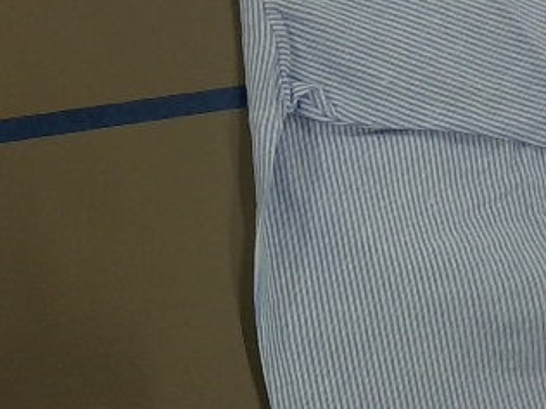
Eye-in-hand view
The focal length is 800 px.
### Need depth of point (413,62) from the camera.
33.4 centimeters

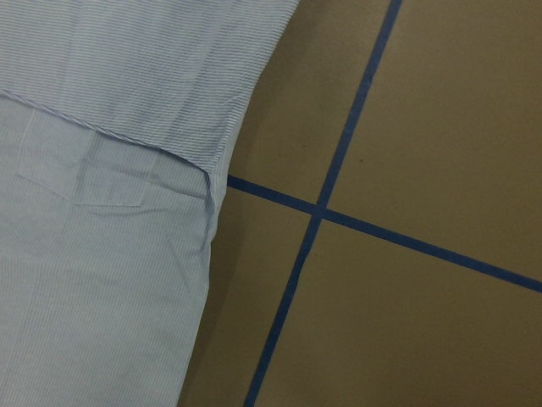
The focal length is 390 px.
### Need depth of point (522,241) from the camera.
36.9 centimeters

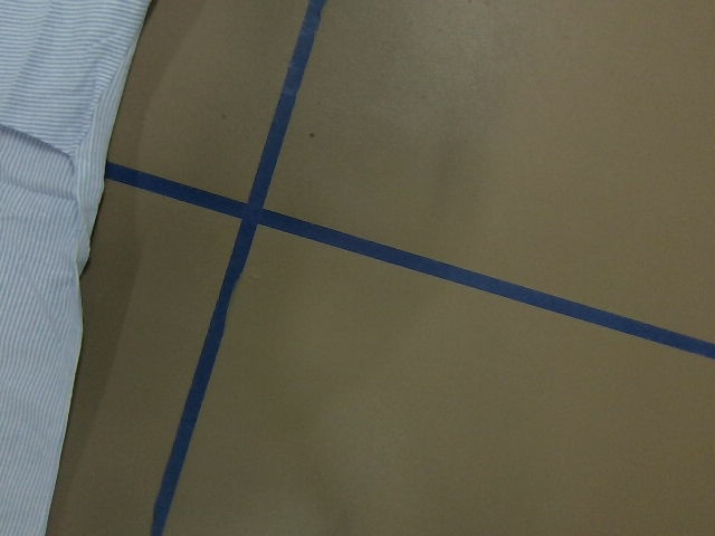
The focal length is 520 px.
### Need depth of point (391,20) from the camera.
32.1 centimeters

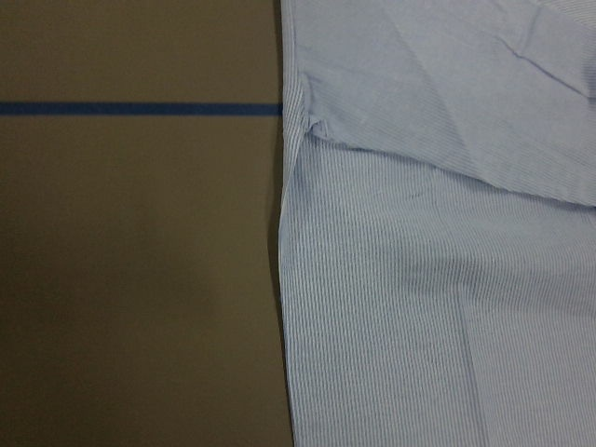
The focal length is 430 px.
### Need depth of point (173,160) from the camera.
30.0 centimeters

